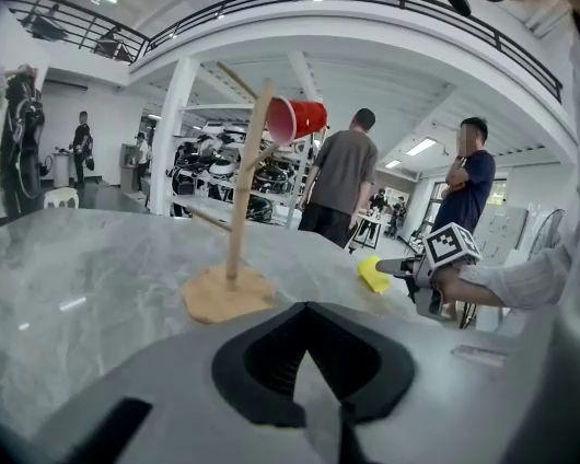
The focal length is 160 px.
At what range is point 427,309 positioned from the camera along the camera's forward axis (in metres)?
0.223

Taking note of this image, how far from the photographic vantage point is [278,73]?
2099mm

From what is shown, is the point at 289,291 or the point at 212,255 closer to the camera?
the point at 289,291

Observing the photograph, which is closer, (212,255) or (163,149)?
(212,255)

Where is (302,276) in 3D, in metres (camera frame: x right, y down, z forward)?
(0.030, 0.107, 0.391)

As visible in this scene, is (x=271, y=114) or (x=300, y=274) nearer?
(x=271, y=114)

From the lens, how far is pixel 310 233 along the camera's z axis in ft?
2.390

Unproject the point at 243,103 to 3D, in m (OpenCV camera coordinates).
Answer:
(-1.212, -3.192, 3.413)

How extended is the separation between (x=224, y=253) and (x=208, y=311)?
201mm

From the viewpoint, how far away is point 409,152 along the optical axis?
2.870 meters

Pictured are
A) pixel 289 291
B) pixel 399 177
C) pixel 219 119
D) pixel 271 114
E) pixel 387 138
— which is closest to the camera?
pixel 271 114

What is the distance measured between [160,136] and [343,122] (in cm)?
368.8

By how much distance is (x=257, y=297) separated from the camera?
0.279m

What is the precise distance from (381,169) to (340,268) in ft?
17.945

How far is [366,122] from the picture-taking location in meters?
1.033

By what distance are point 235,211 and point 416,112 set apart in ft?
10.933

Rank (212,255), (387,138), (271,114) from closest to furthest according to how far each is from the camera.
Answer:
1. (271,114)
2. (212,255)
3. (387,138)

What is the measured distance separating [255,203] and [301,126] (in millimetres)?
1756

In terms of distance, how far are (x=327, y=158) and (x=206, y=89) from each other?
12.767 ft

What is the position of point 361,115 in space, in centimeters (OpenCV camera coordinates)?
(54.2, -89.7, 103.0)

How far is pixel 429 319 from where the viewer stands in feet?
0.933

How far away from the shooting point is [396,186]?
15.239ft

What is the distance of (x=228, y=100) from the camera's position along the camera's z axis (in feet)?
10.760
